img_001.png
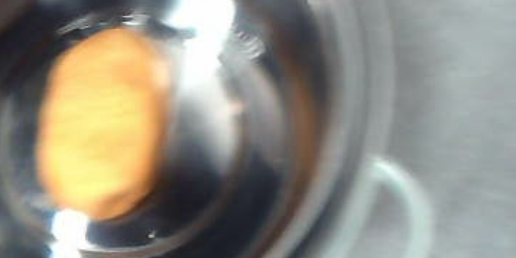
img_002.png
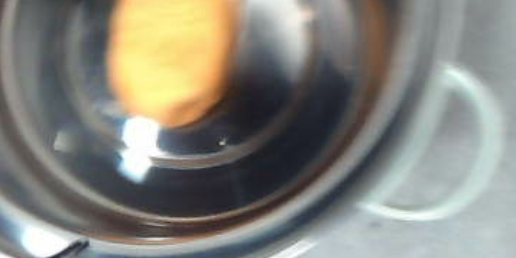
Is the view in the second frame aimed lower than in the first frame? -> yes
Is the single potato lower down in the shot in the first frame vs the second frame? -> yes
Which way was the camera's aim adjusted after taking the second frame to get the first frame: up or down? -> up
